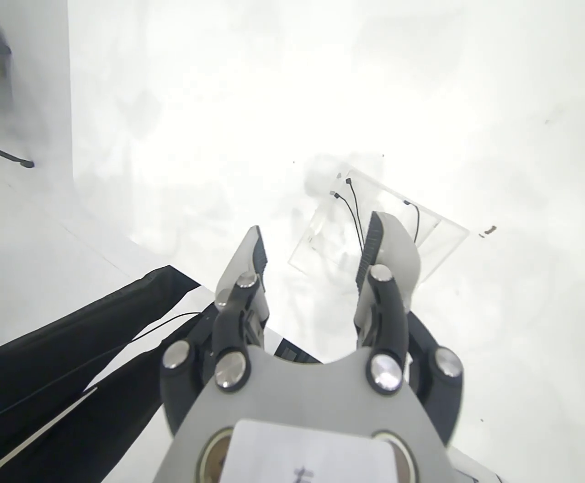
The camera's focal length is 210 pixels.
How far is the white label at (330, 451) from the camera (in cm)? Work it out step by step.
Real size ≈ 3.8 cm
Opposite edges: (228, 451), (392, 451)
Apparent size = 392 − 228 = 164 px
Distance from the camera = focal length × real size / apparent size = 210 × 3.8 / 164 = 4.9 cm
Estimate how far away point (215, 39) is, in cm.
18.3
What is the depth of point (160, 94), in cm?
21.3
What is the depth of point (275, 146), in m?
0.190
